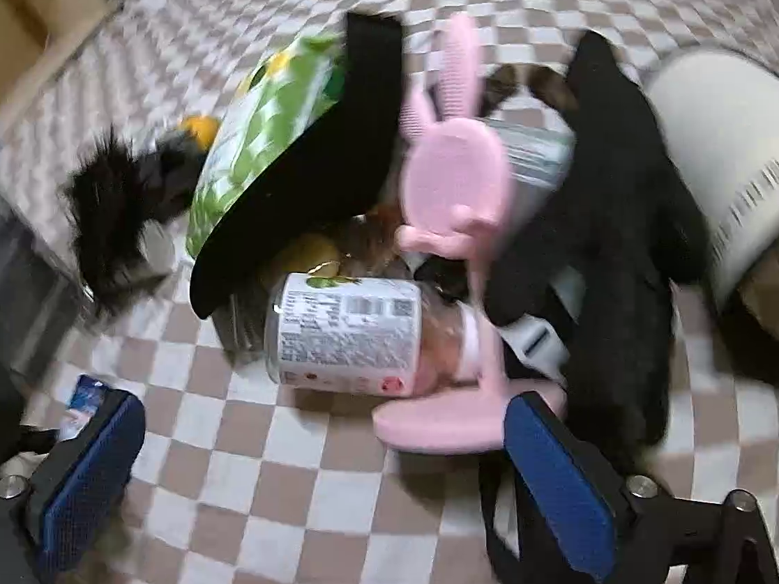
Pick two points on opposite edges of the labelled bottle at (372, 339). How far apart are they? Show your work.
Actual size ≈ 6.1 cm
Edges: (369, 393), (376, 278)
Size in pixels = √((376 - 369)² + (393 - 278)²) = 115 px
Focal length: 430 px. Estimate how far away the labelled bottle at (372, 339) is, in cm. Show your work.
Distance from the camera = focal length × actual size / size in pixels = 430 × 6.1 / 115 = 22.8 cm
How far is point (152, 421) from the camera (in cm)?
29.2
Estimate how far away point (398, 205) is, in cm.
27.9
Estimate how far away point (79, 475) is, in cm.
7.3
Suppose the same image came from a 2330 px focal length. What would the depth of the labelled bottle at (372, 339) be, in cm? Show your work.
Distance from the camera = focal length × actual size / size in pixels = 2330 × 6.1 / 115 = 123.6 cm
